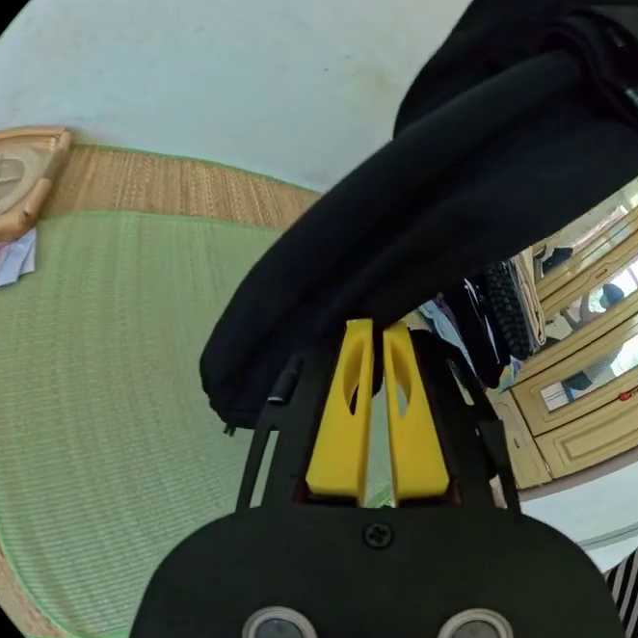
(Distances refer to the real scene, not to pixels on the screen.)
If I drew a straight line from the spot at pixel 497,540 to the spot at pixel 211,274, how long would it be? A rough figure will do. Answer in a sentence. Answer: Between the spot at pixel 497,540 and the spot at pixel 211,274, the distance is 30 inches.
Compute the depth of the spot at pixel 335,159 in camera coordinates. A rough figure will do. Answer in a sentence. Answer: The distance between the lens and the spot at pixel 335,159 is 44 inches.
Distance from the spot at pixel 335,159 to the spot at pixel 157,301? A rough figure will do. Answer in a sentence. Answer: The segment joining the spot at pixel 157,301 and the spot at pixel 335,159 has a length of 37 inches.
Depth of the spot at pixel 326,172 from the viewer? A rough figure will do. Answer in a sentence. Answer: Seen from the camera, the spot at pixel 326,172 lies at a depth of 45 inches.
